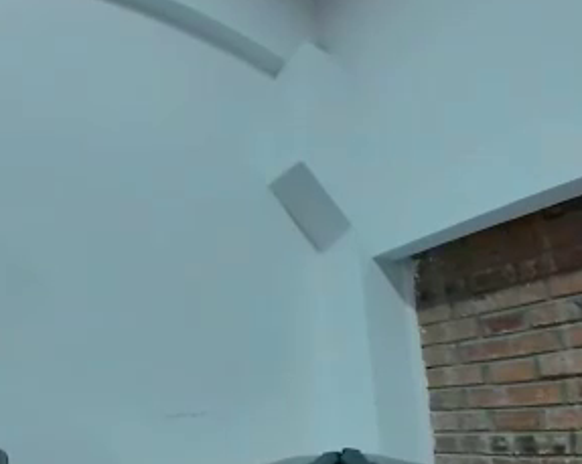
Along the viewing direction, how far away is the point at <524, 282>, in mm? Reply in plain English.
The depth of the point at <524, 282> is 545 mm.
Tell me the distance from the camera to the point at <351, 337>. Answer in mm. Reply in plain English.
Measured from the camera, the point at <351, 337> is 666 mm away.
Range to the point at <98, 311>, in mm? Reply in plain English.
The distance from the camera to the point at <98, 311> comes out to 486 mm.
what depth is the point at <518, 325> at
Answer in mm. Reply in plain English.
The point at <518, 325> has a depth from the camera of 528 mm.
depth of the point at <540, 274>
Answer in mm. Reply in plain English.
The z-distance from the camera to the point at <540, 274> is 521 mm.
